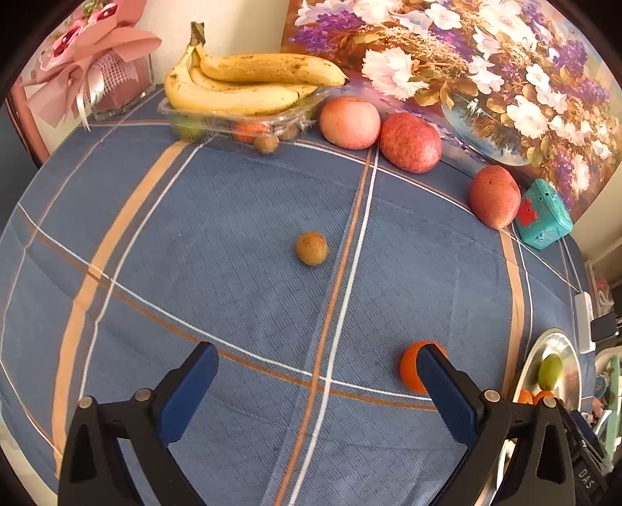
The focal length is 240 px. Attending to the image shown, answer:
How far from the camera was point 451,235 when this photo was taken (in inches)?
8.72

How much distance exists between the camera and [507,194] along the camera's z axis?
0.200 metres

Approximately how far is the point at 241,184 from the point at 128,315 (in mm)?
157

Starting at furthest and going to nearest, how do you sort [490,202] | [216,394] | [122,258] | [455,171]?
[455,171] → [490,202] → [122,258] → [216,394]

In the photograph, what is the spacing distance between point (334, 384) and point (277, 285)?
0.084m

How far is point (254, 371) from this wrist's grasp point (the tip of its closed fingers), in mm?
57

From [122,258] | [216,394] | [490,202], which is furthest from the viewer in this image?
[490,202]

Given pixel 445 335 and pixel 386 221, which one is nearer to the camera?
pixel 445 335

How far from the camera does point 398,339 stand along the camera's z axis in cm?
17.5

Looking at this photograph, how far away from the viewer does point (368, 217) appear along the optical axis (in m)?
0.212

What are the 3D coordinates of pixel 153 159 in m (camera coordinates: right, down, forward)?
(-0.192, -0.136, 0.213)

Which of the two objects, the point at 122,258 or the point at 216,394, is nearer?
the point at 216,394

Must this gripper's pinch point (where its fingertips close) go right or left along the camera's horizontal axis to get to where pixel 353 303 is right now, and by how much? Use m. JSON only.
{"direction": "right", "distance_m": 0.031}

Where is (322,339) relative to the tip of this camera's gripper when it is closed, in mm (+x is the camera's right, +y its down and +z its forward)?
(6, 13, 38)

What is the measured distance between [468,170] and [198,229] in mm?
363

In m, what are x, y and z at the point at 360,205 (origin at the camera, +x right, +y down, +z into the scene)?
(0.043, -0.064, 0.216)

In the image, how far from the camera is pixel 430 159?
0.228 metres

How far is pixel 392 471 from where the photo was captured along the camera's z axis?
0.433ft

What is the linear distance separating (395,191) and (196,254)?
0.203m

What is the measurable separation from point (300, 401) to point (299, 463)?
1.97 inches

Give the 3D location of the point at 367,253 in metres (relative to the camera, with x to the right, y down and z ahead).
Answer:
(0.045, -0.016, 0.198)

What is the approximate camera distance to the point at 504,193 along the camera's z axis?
7.91 inches

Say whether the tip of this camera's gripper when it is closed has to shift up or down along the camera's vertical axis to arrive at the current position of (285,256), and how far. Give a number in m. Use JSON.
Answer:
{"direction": "up", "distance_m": 0.048}

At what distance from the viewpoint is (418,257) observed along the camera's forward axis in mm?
203

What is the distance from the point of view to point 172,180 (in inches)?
7.99

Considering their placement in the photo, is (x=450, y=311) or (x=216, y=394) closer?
(x=216, y=394)
